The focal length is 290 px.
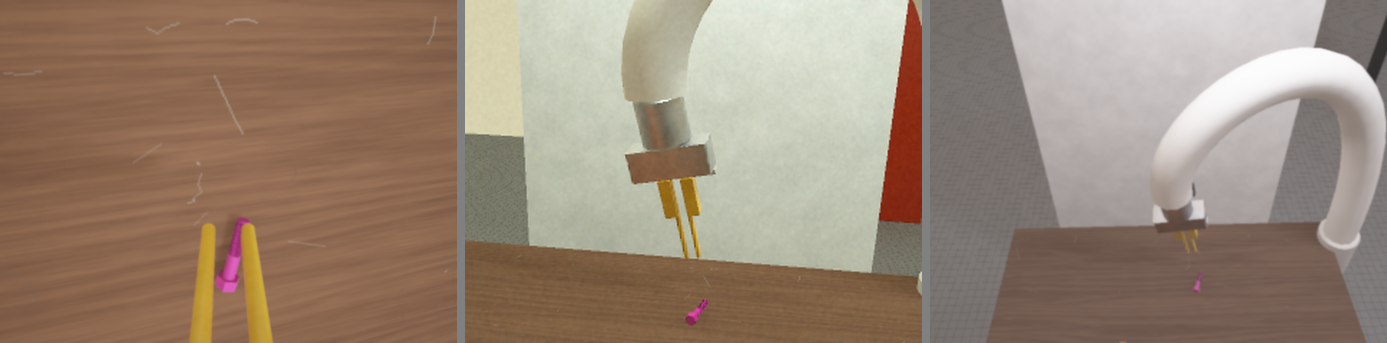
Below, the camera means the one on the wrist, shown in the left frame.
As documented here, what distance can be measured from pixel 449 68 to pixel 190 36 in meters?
0.159

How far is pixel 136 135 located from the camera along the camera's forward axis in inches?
5.91

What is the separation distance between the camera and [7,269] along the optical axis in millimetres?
156

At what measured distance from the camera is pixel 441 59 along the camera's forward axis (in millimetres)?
177

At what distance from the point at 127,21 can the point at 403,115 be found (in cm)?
16.6

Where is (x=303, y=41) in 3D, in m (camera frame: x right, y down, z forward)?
(0.039, -0.069, 0.155)

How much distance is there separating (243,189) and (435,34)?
144mm

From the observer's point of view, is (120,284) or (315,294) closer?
(120,284)

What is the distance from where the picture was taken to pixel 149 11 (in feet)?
0.442

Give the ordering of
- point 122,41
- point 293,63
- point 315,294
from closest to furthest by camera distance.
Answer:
point 122,41 → point 293,63 → point 315,294

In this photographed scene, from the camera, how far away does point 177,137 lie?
0.155 metres

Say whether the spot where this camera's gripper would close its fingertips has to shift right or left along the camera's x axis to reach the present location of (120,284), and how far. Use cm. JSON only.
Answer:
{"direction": "left", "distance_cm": 6.3}

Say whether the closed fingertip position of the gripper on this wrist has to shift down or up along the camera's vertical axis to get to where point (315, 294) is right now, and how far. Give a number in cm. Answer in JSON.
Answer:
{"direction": "down", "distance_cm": 6.4}

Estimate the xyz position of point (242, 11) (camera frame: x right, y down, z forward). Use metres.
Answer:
(0.007, -0.078, 0.144)

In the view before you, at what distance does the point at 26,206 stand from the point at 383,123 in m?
0.206

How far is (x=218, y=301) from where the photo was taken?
0.194m

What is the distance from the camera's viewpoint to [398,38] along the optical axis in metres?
0.167

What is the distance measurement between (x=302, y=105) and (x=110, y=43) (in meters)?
0.103

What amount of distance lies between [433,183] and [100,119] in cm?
21.7

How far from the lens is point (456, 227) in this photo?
8.84 inches

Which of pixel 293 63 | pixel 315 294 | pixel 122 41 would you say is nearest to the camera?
pixel 122 41

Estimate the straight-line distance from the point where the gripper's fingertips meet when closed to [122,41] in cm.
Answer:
10.0

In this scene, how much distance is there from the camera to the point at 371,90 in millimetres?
173

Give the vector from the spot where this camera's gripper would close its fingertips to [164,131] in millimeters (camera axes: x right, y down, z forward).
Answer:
(-33, -45, 37)

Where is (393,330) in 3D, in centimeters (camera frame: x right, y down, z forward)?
(13.7, 13.2, 24.5)

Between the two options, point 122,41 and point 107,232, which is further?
point 107,232
